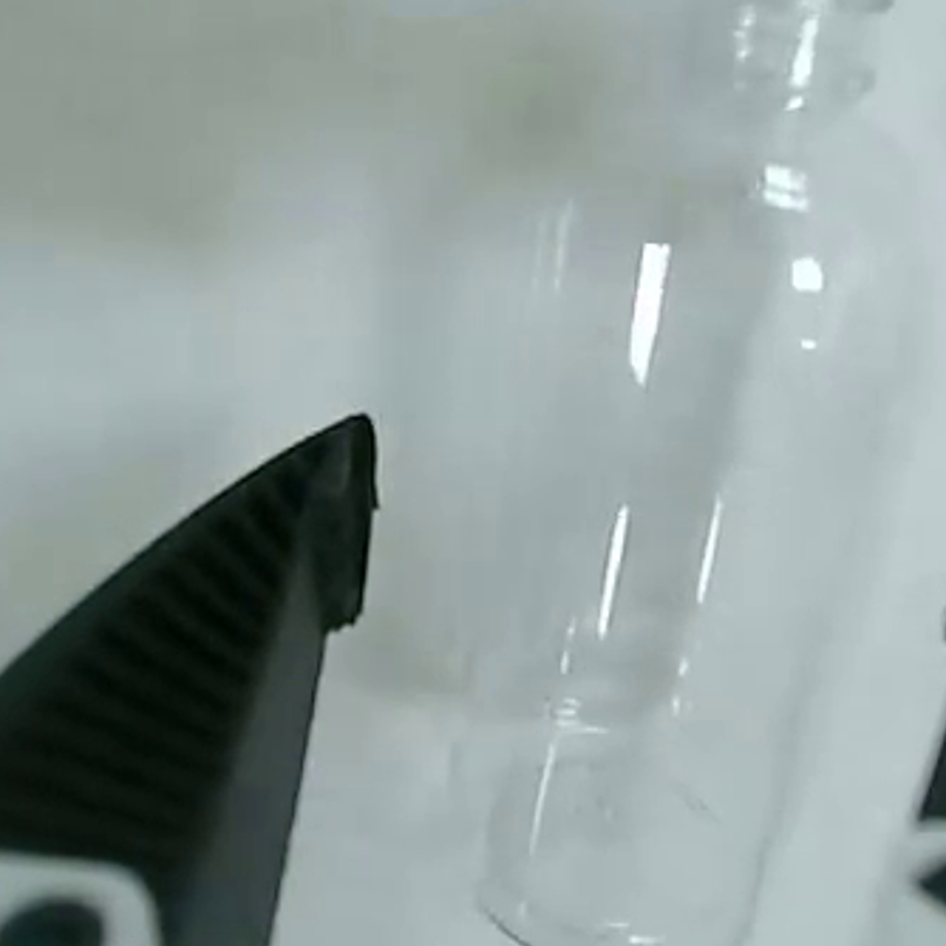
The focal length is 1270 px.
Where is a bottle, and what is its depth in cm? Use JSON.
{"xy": [684, 361], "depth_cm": 16.2}
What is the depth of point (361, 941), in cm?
19.0
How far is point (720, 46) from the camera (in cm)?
14.8
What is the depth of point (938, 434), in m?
0.169
